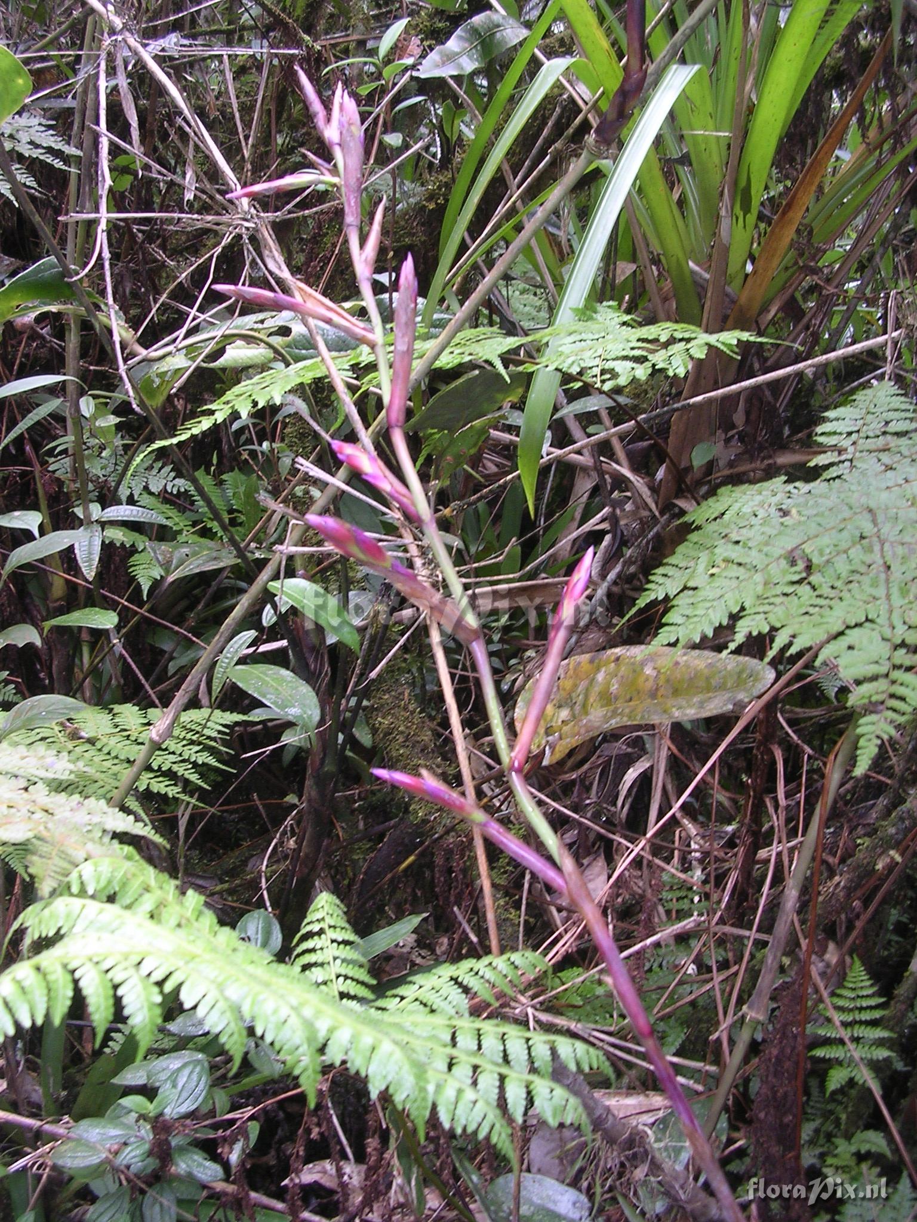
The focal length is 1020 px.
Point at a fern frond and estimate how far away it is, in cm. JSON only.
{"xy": [628, 346], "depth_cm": 75.6}
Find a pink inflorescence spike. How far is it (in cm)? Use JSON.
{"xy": [402, 345], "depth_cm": 51.2}
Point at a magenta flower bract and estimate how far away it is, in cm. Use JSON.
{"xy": [551, 660], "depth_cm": 49.7}
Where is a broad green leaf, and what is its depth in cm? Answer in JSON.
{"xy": [592, 267], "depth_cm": 85.8}
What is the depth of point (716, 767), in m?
0.885
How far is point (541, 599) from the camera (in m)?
1.036
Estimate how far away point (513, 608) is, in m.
1.075
